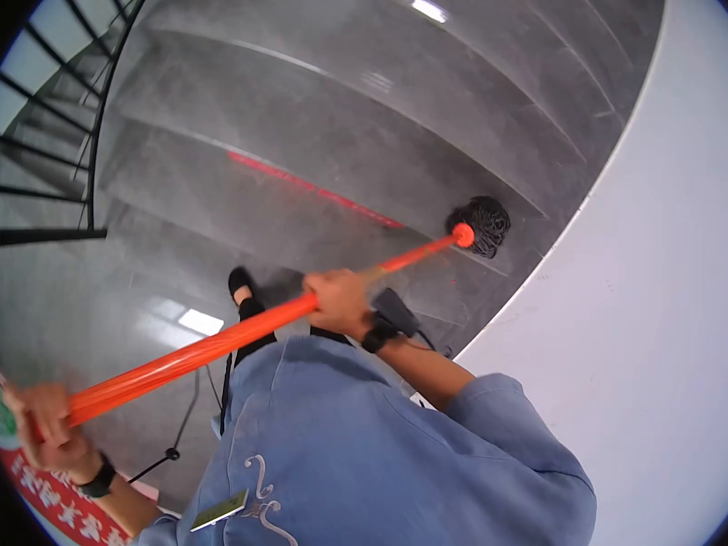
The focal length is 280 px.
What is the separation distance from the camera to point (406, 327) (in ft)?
1.160

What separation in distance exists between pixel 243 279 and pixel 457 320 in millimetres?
908

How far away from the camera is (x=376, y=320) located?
360 millimetres

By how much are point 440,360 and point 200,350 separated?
29.5cm

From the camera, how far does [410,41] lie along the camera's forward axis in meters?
0.636

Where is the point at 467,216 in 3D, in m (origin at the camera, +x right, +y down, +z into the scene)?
(0.362, -0.198, 0.920)

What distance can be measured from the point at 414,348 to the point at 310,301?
15.1 cm

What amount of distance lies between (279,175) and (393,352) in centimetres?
69.6

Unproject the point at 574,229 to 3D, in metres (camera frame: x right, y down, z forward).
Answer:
(0.769, -0.155, 0.803)

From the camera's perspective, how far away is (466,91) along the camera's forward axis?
2.424 feet

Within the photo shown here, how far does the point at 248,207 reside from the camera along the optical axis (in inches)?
33.56

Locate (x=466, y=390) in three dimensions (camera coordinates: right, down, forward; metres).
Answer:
(0.119, 0.140, 0.294)

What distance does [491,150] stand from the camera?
81.8 cm

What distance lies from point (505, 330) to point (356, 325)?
2.794 ft

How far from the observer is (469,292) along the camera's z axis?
3.860 ft

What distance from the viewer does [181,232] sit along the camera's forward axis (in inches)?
33.85

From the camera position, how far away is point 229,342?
0.261 meters

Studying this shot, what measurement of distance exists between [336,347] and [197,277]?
799 millimetres
